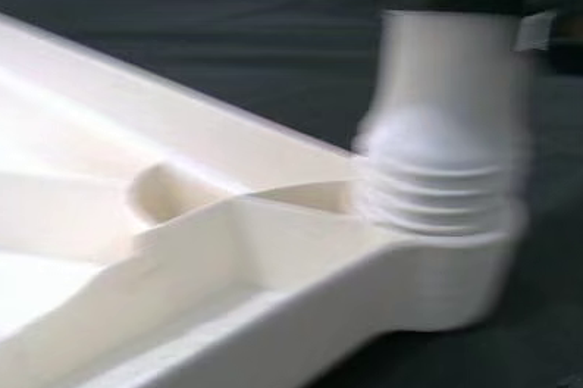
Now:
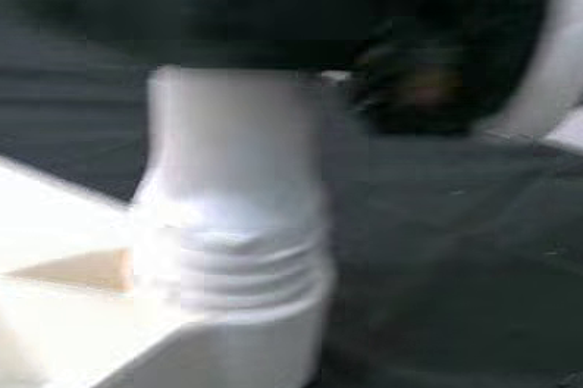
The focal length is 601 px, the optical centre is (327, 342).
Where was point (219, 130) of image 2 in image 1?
[439, 77]
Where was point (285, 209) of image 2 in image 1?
[485, 148]
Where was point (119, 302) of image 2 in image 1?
[337, 222]
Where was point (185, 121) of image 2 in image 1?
[411, 70]
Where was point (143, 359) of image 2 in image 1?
[357, 265]
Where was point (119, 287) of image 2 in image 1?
[333, 213]
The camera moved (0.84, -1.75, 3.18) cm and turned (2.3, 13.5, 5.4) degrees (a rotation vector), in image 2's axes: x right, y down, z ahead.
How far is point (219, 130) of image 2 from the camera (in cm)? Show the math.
Match in image 1: (439, 77)
Lens distortion: small
Without the rotation = (439, 77) rotated by (-2.3, -13.5, -5.4) degrees = (272, 106)
Disparity in x = 272 - 219 = 53 px
Pixels from centre = 272 - 327 = -55 px
Depth = (focal length * move right - pixels from centre * move ahead) / disparity = (601 * 0.84 - (-55) * 3.18) / 53 = (504.84 - (-174.9)) / 53 = 679.74 / 53 = 12.8 cm
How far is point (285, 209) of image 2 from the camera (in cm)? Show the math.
Match in image 1: (485, 148)
Lens distortion: small
Without the rotation = (485, 148) rotated by (-2.3, -13.5, -5.4) degrees = (322, 173)
Disparity in x = 322 - 285 = 37 px
Pixels from centre = 322 - 327 = -5 px
Depth = (focal length * move right - pixels from centre * move ahead) / disparity = (601 * 0.84 - (-5) * 3.18) / 37 = (504.84 - (-15.9)) / 37 = 520.74 / 37 = 14.1 cm
